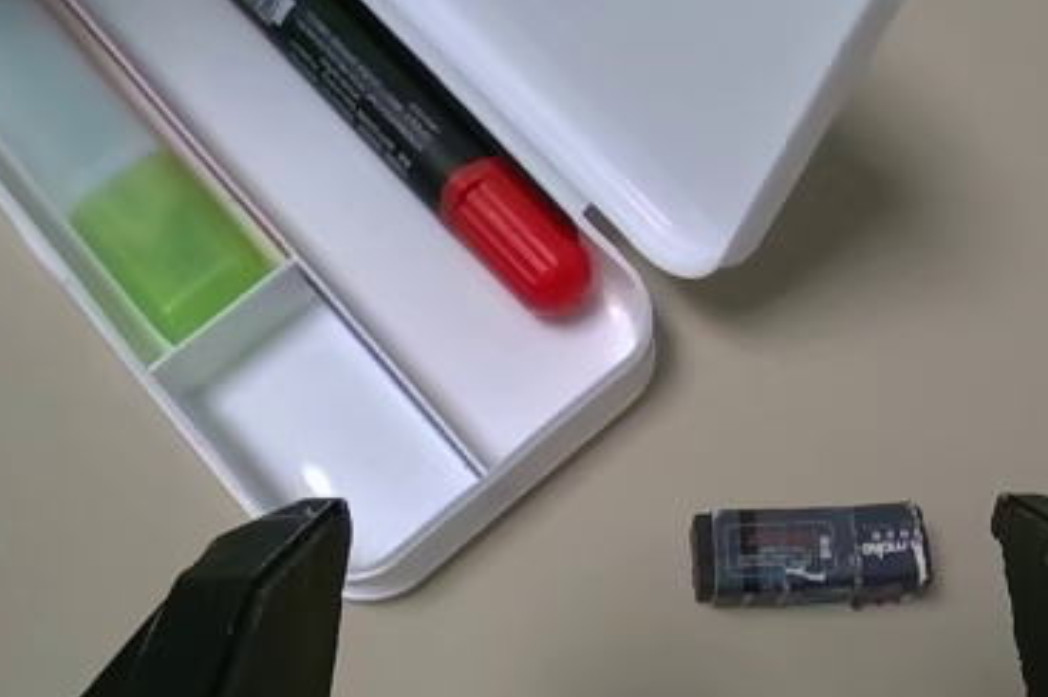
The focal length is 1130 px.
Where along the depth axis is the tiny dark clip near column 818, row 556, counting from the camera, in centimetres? 20.2 centimetres
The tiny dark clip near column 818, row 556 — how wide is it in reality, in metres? 0.018 metres
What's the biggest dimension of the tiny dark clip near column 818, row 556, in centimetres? 4.2 centimetres
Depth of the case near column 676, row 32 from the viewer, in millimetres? 196 millimetres
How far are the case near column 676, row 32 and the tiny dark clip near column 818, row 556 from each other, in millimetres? 96 millimetres
